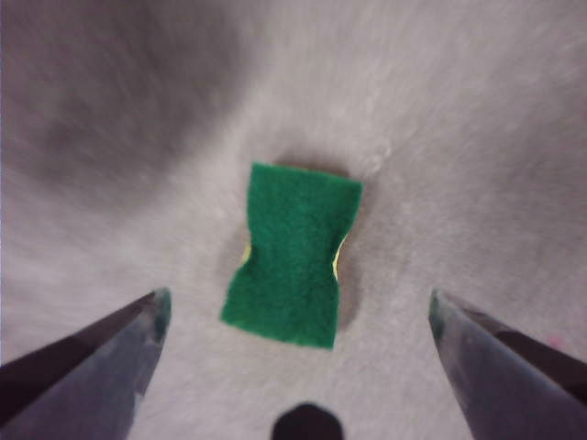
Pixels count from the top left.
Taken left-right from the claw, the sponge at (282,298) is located 11 mm left.
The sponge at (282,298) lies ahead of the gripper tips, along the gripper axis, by 90 mm.
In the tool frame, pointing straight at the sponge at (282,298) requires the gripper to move down.
